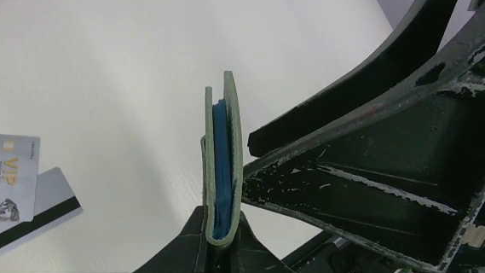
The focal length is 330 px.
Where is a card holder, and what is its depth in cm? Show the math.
Pixel: (222, 159)
Opposite edges: (203, 159), (242, 158)
Size in pixels = √((242 - 203)² + (159 - 158)²) = 39 px
True size ≈ 1.4 cm
Distance from the camera = focal length × true size / size in pixels = 330 × 1.4 / 39 = 11.8 cm
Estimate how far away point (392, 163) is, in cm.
11.8
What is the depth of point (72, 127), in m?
0.353
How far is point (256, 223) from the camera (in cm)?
40.7
